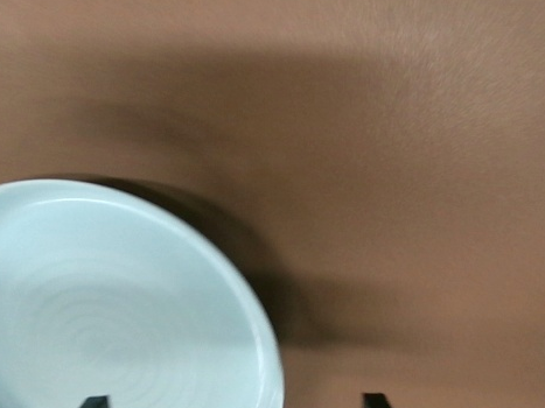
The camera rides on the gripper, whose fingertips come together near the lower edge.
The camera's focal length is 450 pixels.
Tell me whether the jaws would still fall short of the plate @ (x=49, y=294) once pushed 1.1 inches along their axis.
Yes.
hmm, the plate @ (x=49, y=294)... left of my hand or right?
Left.
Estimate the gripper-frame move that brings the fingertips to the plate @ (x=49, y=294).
Left by 3.7 inches, up by 1.1 inches, forward by 2.2 inches.
